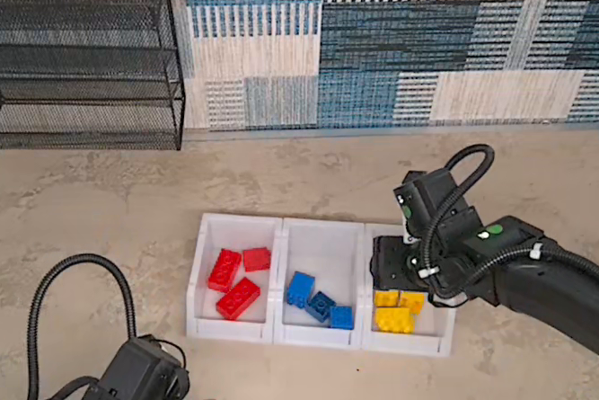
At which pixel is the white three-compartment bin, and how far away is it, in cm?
(252, 276), 102.0 cm
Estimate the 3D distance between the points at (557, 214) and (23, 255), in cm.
85.9
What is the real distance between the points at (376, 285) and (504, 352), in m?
0.26
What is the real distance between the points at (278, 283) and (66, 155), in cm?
49.1
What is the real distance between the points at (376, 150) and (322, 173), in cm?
10.8
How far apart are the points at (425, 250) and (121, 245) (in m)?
0.56
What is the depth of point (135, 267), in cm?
105.5
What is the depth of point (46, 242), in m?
1.09
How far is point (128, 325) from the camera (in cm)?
74.4
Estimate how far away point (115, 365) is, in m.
0.64
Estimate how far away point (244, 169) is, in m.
1.18
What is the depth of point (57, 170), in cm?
118.3
